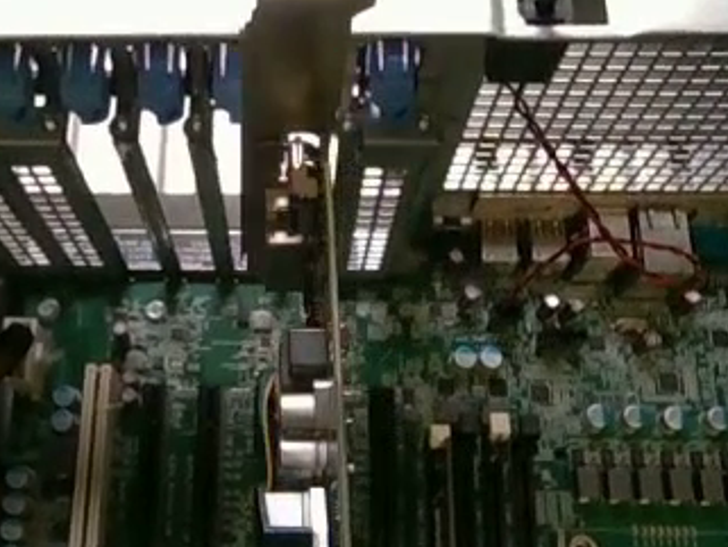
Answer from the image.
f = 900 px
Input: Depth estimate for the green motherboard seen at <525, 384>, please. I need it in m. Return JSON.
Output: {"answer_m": 0.337}
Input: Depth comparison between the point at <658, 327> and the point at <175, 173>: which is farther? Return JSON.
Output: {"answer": "point at <658, 327>"}
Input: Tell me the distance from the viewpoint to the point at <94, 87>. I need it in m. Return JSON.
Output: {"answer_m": 0.229}
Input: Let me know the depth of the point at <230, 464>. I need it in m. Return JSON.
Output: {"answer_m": 0.317}
